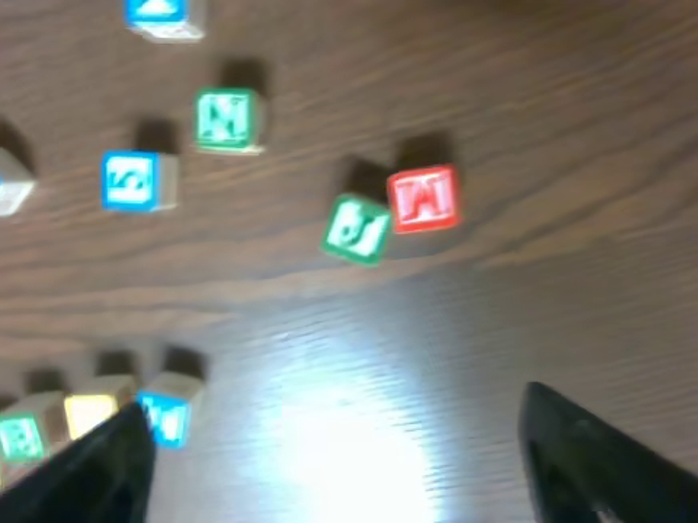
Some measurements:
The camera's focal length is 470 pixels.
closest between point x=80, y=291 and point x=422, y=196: Point x=422, y=196
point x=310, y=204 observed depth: 27.3 centimetres
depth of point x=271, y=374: 29.4 centimetres
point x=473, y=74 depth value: 25.4 centimetres
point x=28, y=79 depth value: 27.1 centimetres
